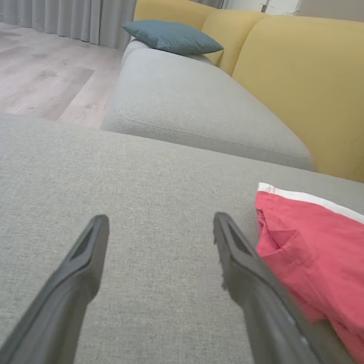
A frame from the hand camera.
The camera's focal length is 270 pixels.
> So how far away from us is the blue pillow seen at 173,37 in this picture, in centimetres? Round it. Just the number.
158
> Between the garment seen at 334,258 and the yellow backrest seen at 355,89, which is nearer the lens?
garment
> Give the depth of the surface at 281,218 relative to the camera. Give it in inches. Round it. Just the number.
10
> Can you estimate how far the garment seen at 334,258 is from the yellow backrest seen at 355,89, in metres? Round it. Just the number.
0.66
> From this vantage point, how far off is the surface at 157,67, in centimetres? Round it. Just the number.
102
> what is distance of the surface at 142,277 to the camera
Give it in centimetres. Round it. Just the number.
20
